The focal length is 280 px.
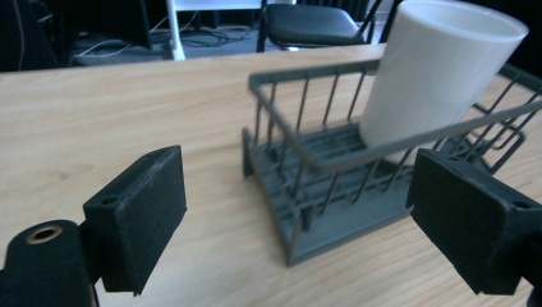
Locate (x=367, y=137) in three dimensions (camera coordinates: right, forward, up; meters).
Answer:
(0.077, 0.222, 0.013)

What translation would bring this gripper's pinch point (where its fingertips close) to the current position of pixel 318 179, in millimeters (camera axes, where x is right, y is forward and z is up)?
(27, 101, -12)

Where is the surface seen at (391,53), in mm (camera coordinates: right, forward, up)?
(79, 180, 66)

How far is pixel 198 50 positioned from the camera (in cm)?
175.2

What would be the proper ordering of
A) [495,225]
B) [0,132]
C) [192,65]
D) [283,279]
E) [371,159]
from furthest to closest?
1. [192,65]
2. [0,132]
3. [283,279]
4. [371,159]
5. [495,225]

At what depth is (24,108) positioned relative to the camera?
299 mm

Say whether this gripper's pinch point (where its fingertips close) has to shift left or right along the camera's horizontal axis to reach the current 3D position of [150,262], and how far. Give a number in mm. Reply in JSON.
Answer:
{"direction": "left", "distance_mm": 42}

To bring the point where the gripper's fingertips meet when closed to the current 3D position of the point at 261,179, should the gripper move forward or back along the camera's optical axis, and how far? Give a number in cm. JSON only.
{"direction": "forward", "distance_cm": 10.3}

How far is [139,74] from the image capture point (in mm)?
370

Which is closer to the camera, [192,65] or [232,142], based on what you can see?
[232,142]

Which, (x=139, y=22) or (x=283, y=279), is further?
(x=139, y=22)

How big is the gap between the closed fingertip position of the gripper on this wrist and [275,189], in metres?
0.099

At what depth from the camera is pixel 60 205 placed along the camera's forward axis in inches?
8.59

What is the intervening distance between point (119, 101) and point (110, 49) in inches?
65.79

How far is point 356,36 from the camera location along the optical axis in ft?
3.324

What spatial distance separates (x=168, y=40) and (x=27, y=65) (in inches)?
32.72

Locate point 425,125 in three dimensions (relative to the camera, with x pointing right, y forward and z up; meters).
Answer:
(0.104, 0.187, 0.019)

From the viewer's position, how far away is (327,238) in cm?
20.2

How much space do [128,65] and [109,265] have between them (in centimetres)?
38.7

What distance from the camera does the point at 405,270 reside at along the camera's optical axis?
0.206 meters

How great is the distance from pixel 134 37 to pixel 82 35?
57.7 centimetres

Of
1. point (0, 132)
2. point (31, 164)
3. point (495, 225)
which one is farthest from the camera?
point (0, 132)

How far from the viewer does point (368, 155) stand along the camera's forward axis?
14.3cm

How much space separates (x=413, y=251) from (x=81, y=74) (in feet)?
1.392

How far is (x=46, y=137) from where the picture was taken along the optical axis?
0.270 metres

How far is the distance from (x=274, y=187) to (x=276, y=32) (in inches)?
35.88
